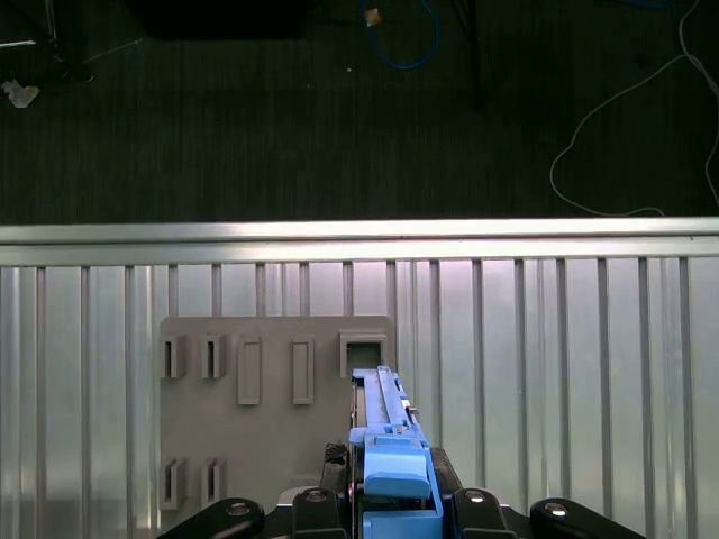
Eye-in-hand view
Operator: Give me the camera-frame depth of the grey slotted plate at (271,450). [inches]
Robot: Approximately 15.4 in.
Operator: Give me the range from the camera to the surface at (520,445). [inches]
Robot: Approximately 16.1 in.
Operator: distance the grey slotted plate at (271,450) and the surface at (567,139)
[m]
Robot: Approximately 1.249 m.
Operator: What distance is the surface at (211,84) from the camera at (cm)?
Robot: Approximately 124.0 cm.
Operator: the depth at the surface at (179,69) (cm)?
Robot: Approximately 123.6 cm.
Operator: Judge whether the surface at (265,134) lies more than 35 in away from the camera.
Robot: Yes.
